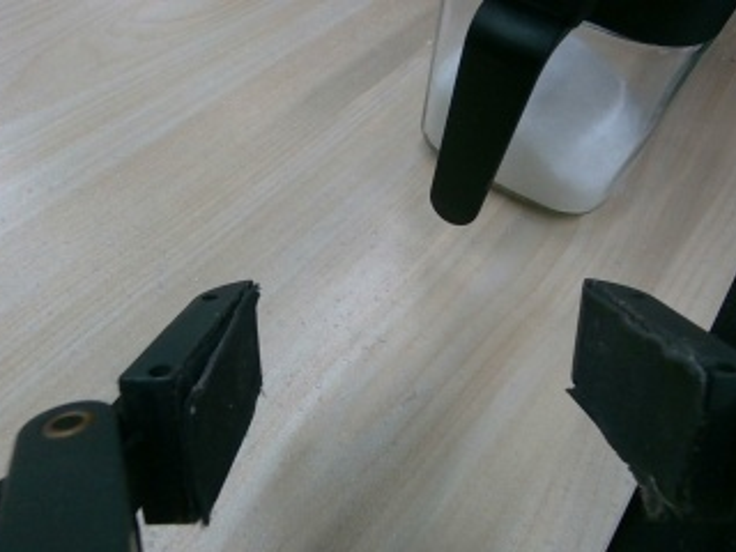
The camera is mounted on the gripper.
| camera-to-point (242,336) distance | 9 cm |
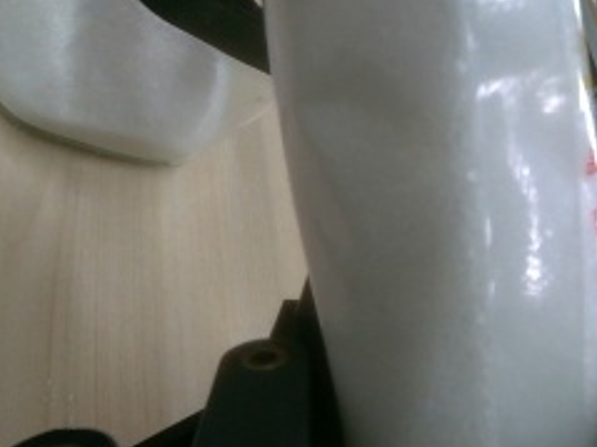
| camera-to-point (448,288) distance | 6 cm |
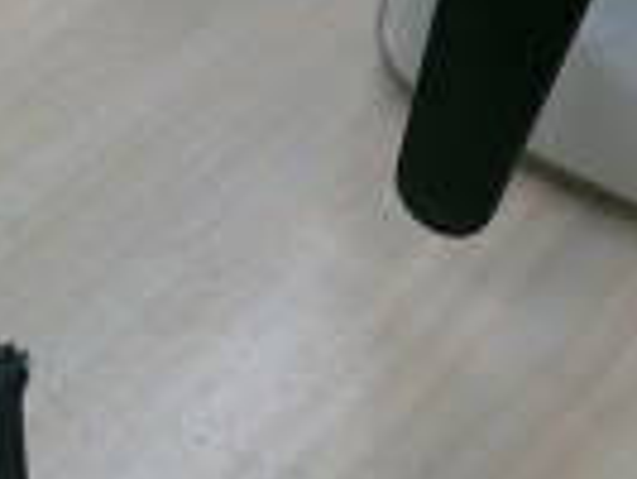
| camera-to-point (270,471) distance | 15 cm |
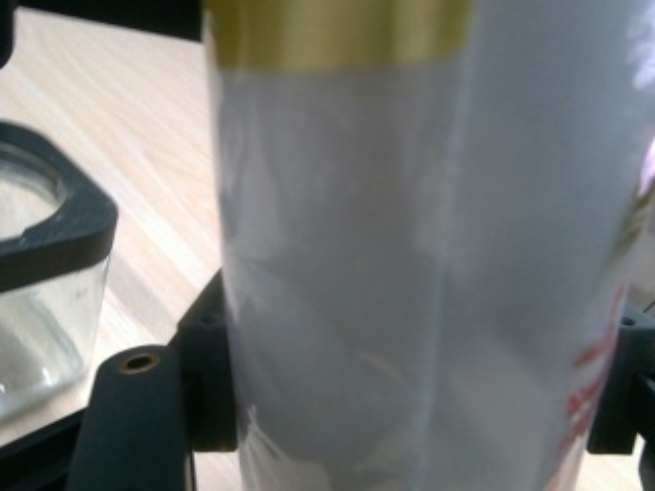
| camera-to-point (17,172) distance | 16 cm |
